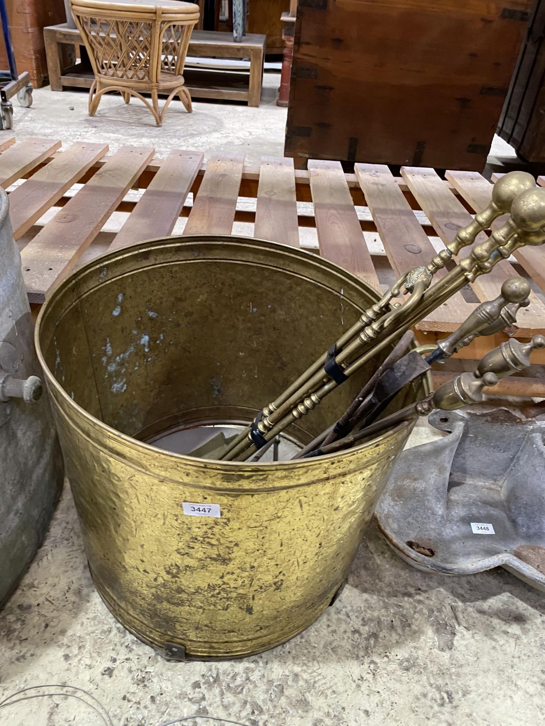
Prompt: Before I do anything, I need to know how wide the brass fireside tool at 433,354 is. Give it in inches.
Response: 2.0 in

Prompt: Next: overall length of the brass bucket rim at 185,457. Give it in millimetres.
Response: I'd put the brass bucket rim at 185,457 at 453 mm.

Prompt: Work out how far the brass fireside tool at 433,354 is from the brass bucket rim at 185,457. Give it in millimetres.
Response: About 320 mm apart.

